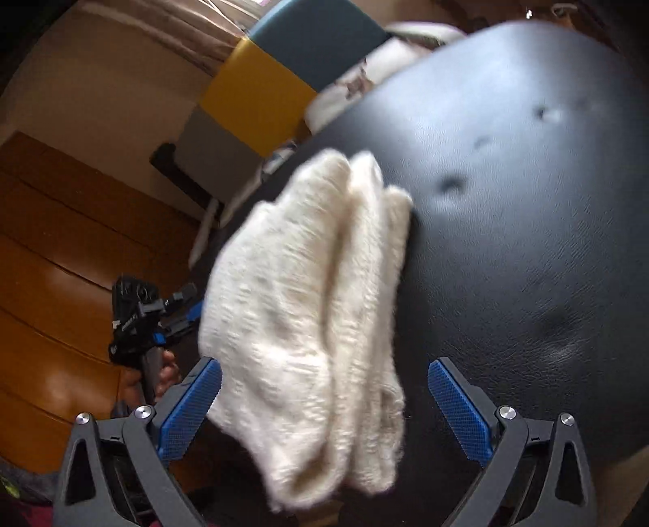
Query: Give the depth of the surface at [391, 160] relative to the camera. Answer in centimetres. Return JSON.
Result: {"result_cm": 25.8}
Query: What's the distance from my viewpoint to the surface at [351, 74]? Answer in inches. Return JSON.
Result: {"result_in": 23.8}
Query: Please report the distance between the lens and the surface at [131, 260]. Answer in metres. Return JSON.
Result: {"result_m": 1.220}
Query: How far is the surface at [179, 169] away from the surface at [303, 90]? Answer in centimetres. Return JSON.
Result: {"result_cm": 85.1}
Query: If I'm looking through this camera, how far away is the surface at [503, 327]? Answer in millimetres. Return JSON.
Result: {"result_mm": 123}
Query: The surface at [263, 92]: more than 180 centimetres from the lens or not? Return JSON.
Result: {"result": false}
